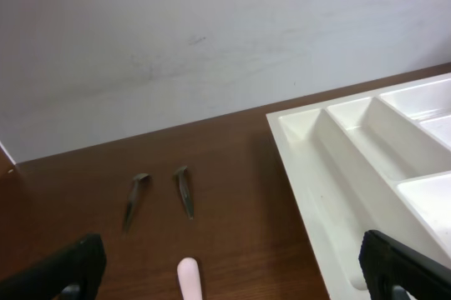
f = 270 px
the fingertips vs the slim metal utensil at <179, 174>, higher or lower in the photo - lower
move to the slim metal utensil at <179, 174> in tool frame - 9.2 cm left, 16.0 cm down, 31.4 cm forward
